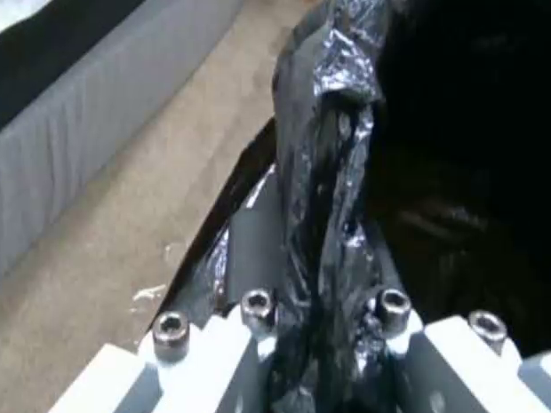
Question: Would you say the spot at (290, 281) is behind the spot at (63, 145), depth-wise, from the camera's view?
Answer: No

Question: distance camera the spot at (379, 0)
Measure in millimetres.
Answer: 126 millimetres

Question: Say whether the spot at (29, 404) is located less than 800 millimetres from the camera that shot this.
Answer: Yes

Question: How far away from the viewer does the spot at (505, 402) sit? Measure in millimetres.
Answer: 73 millimetres

Question: How far off is the spot at (349, 329) from whoever took this picture? Measure in millimetres.
Answer: 96 millimetres

